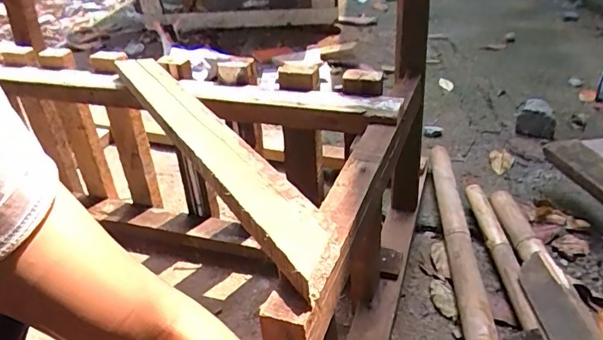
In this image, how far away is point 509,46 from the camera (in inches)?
73.09

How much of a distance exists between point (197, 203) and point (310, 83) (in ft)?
1.22

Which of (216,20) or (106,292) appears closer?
(106,292)

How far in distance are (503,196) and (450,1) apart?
1836 millimetres

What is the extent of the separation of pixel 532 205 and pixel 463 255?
277 mm

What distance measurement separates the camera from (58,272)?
242mm

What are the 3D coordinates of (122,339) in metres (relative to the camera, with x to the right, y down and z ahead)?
(-0.102, 0.097, 0.263)

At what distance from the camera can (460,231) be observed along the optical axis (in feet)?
2.91

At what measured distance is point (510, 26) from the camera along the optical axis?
91.11 inches

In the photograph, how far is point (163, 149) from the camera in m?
1.20

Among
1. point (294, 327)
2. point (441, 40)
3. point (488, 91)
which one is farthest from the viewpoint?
point (441, 40)

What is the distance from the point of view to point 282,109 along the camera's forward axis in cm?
68.6

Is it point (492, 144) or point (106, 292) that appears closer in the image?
point (106, 292)

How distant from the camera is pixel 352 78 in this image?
2.366ft

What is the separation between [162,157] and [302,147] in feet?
1.92

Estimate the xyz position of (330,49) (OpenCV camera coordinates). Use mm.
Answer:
(120, -499, 1900)

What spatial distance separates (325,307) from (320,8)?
200.4 cm

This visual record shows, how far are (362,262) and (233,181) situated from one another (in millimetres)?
339

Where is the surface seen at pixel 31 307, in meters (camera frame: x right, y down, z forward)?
(-0.144, 0.074, 0.245)

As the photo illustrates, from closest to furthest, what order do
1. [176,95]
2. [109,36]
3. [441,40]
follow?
[176,95] → [441,40] → [109,36]

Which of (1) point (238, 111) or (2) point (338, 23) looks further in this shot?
(2) point (338, 23)

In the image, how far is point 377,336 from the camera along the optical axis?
691 millimetres

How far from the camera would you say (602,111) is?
1.42 meters
